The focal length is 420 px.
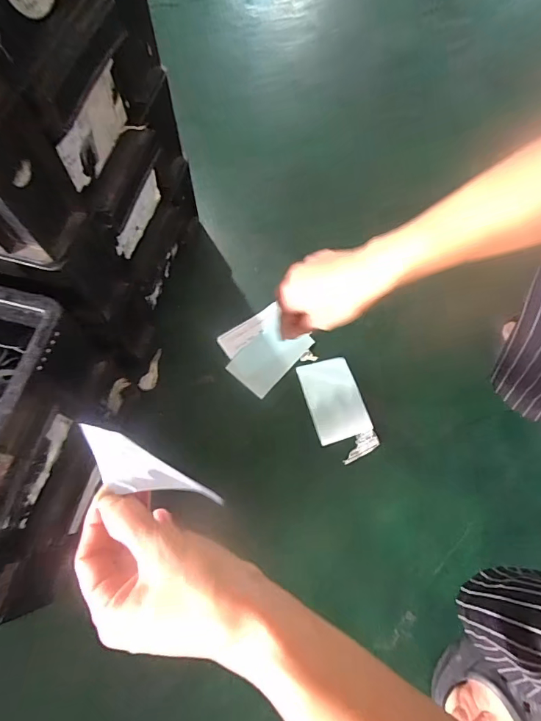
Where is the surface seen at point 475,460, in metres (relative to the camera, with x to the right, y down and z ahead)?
(0.243, 0.119, 0.501)

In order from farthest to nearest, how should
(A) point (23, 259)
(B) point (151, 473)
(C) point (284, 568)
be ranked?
(C) point (284, 568) > (A) point (23, 259) > (B) point (151, 473)

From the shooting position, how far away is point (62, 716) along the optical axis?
0.46 m

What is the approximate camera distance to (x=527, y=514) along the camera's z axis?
0.48 m

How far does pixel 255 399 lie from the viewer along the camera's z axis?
1.698 feet

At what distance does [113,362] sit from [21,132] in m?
0.22

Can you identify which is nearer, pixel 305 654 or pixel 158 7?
pixel 305 654

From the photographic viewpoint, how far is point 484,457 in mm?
502

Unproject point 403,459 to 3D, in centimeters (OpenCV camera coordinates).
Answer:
(15.8, 11.8, 50.0)

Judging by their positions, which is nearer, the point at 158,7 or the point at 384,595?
the point at 384,595

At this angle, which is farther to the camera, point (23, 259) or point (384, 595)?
point (384, 595)

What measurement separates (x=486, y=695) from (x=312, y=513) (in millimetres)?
219

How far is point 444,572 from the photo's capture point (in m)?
0.45

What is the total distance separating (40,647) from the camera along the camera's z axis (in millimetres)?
500

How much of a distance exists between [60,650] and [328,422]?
0.42 meters

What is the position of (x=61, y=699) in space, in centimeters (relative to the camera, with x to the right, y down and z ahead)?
(-23.3, 37.8, 47.2)

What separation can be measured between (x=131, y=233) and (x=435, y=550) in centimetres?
47.5

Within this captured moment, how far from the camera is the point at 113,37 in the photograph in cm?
31.4

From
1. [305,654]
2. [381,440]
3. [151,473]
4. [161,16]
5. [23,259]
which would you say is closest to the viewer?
[305,654]

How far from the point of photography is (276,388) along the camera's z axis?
0.53 metres

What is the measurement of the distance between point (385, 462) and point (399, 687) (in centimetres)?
29.8

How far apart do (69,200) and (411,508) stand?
460mm

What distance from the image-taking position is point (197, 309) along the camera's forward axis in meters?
0.62
